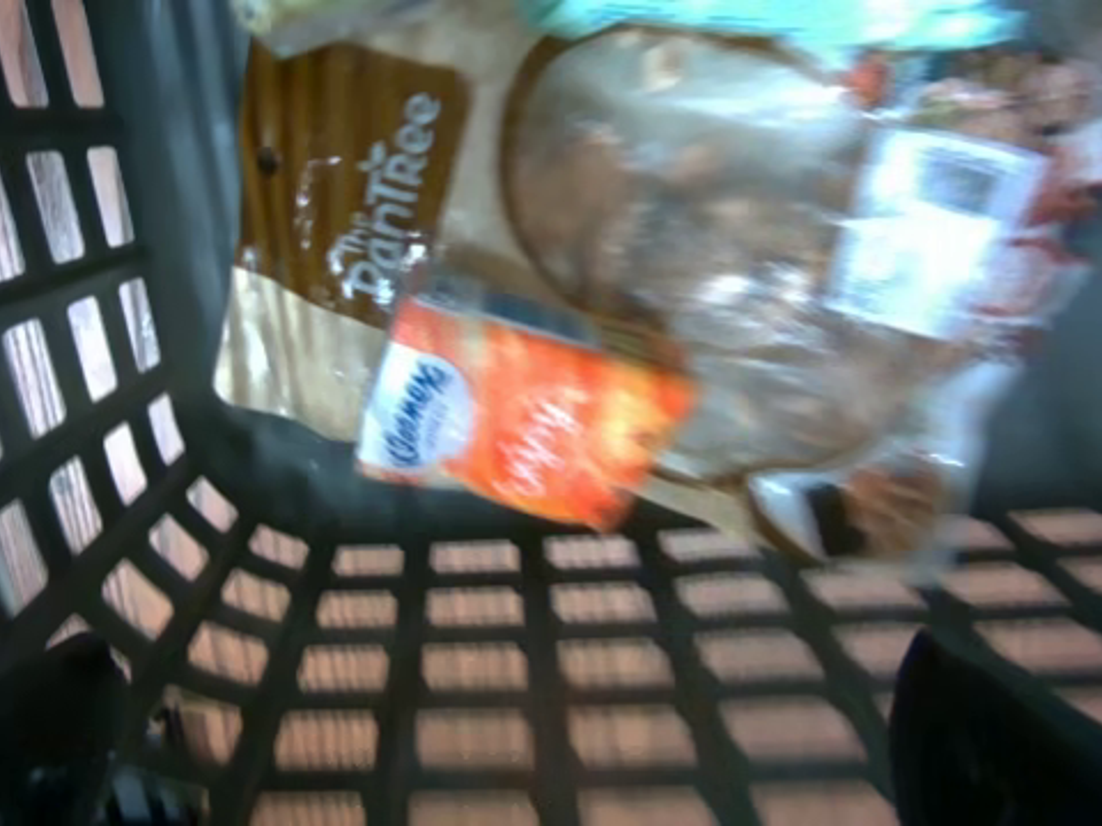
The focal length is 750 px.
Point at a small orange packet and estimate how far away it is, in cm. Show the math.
Location: (533, 400)
Edges: (382, 366), (664, 447)
Size in the image = sqrt((664 - 382)**2 + (447 - 366)**2) = 293 px
Actual size ~ 7.1 cm
Depth = focal length * actual size / size in the image = 750 * 7.1 / 293 = 18.2 cm
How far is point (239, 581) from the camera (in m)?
0.219
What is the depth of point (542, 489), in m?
0.190
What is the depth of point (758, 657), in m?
0.190
